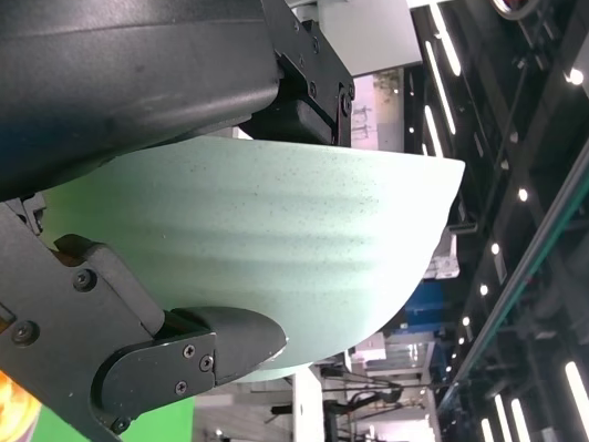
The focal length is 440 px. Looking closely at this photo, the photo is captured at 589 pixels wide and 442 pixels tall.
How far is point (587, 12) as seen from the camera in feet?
11.593

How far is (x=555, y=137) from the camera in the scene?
167.78 inches

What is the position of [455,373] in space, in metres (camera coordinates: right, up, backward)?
(2.263, -2.151, -6.095)

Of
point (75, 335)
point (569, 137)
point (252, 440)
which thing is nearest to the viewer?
point (75, 335)

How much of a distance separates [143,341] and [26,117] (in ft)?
0.211

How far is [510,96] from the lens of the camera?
16.228 feet

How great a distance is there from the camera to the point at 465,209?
6.302 m

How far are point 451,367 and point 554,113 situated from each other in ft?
12.025

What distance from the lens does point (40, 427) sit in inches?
16.99

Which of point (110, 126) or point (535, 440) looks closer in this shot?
point (110, 126)

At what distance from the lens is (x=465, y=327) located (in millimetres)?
6141

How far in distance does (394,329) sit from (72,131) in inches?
257.30

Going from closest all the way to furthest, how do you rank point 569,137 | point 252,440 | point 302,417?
point 302,417, point 252,440, point 569,137

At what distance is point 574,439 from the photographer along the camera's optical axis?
4.661m

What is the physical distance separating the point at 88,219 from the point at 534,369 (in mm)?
6252

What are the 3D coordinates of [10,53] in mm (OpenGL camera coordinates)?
(-43, 25, -64)

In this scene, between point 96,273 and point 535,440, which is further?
point 535,440

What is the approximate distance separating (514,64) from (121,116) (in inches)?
228.30

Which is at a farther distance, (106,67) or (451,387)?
(451,387)

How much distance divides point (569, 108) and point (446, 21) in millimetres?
2405

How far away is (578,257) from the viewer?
4.286 metres

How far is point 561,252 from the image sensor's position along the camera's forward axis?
180.96 inches

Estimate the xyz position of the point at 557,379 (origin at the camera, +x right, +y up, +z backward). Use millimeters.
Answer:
(2961, -1785, -4866)
